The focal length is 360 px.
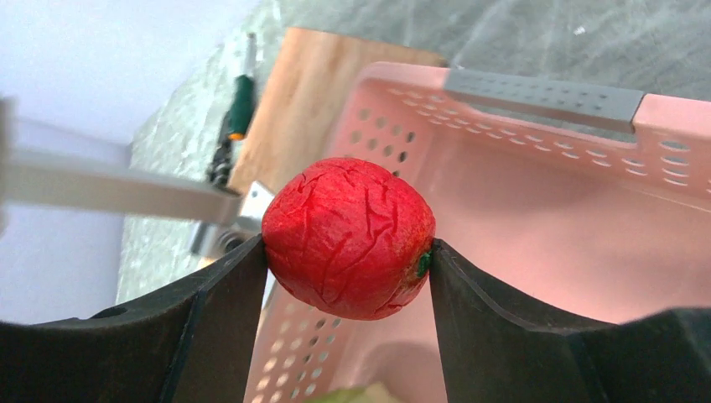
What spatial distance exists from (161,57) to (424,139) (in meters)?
0.536

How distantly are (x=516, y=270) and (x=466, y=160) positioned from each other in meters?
0.078

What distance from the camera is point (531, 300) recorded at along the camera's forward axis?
0.085m

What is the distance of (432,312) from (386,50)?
21.0cm

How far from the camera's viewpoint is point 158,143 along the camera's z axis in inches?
27.07

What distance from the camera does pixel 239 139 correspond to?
0.445 metres

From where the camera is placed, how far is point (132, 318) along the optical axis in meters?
0.068

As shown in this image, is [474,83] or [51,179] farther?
[51,179]

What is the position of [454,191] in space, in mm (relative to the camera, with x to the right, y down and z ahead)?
(63, -5, 249)

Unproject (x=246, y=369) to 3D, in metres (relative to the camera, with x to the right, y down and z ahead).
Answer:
(-0.038, 0.056, 0.120)

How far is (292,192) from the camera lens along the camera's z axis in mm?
135

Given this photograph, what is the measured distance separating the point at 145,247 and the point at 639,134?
71.5 cm

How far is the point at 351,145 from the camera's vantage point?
226mm

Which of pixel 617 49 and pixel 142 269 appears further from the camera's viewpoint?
pixel 142 269

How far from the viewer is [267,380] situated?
250 millimetres

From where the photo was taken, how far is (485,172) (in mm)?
235

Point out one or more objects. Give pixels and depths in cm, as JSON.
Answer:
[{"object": "red wrinkled fruit", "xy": [348, 238], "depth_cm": 12.1}]

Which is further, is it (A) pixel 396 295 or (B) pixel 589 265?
(B) pixel 589 265
